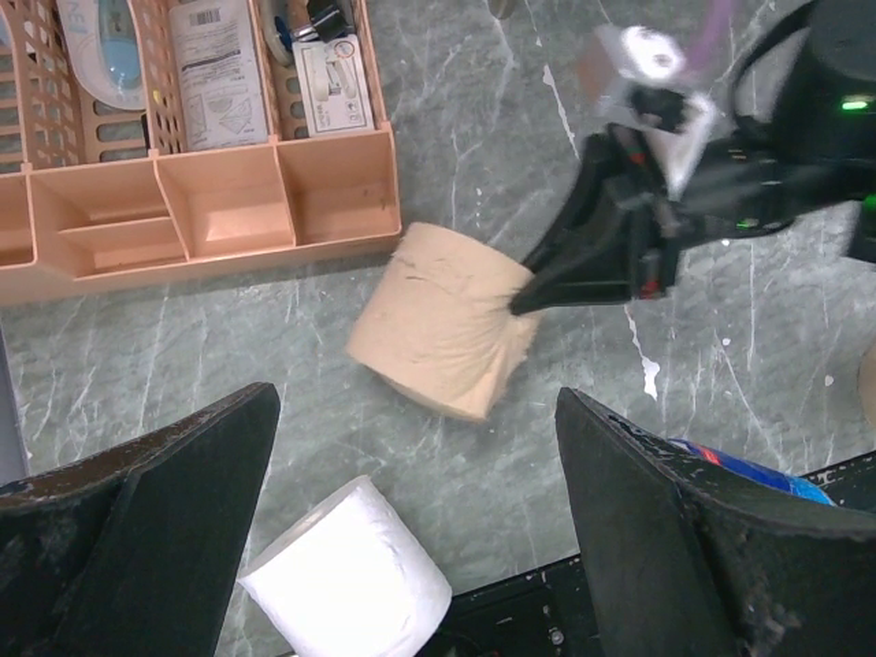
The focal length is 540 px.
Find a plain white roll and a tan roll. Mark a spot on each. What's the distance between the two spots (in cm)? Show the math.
Plain white roll: at (348, 585), depth ≈ 32.7 cm
Tan roll: at (435, 329), depth ≈ 35.0 cm
Offset in the image plane ≈ 16.6 cm
Depth offset = 35.0 − 32.7 = 2.3 cm
Total distance = √(offset in the image plane² + depth offset²) = √(16.6² + 2.3²) = 16.8 cm
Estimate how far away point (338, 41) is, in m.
0.442
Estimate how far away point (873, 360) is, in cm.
49.5
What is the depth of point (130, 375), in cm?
42.3
